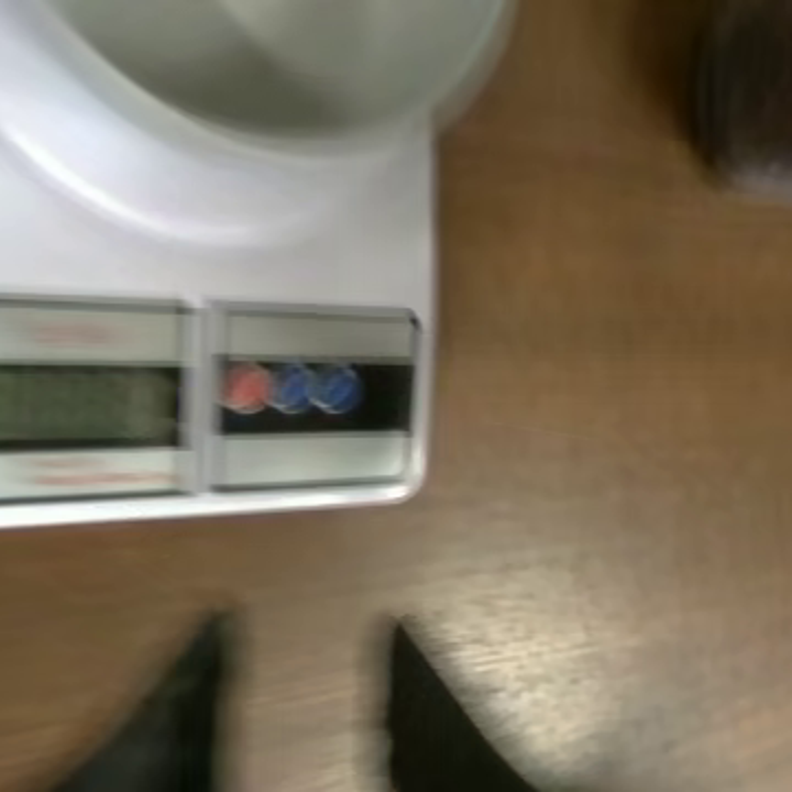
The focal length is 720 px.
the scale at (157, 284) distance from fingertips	13.1 cm.
